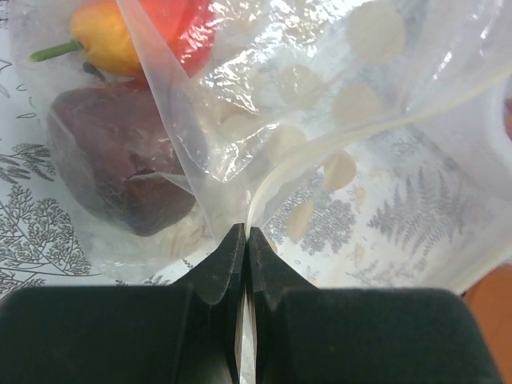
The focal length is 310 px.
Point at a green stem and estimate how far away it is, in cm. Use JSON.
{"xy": [74, 46], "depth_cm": 18.5}
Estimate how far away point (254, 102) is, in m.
0.25
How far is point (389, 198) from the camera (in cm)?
31.6
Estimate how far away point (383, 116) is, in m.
0.29
